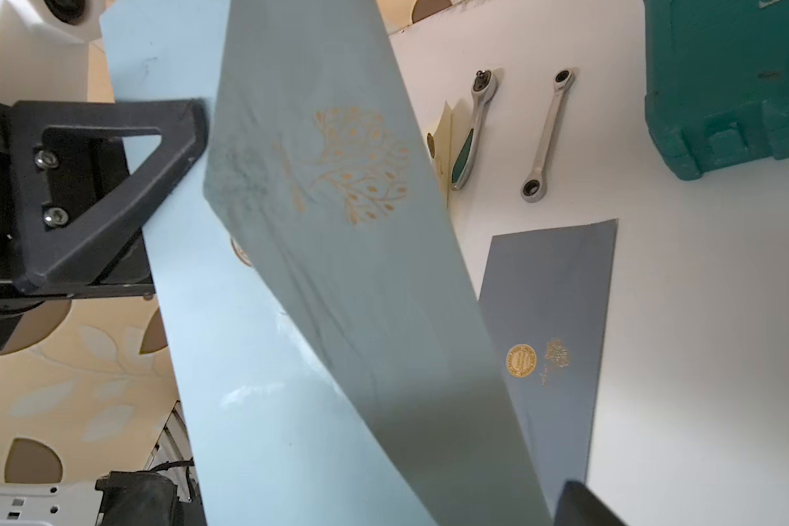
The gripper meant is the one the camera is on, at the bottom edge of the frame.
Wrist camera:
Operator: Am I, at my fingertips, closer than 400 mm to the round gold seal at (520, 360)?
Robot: Yes.
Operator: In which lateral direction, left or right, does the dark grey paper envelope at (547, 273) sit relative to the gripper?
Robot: Compared with the jaws, the dark grey paper envelope at (547, 273) is off to the right.
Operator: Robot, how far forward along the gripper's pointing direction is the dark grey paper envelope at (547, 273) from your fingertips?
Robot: The approach depth from the fingertips to the dark grey paper envelope at (547, 273) is about 258 mm.
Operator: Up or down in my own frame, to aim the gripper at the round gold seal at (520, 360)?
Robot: In the gripper frame, the vertical direction toward the round gold seal at (520, 360) is down.
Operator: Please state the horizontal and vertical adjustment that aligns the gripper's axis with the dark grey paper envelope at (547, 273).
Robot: The in-plane displacement from the gripper axis to the dark grey paper envelope at (547, 273) amounts to 156 mm to the right and 81 mm down.
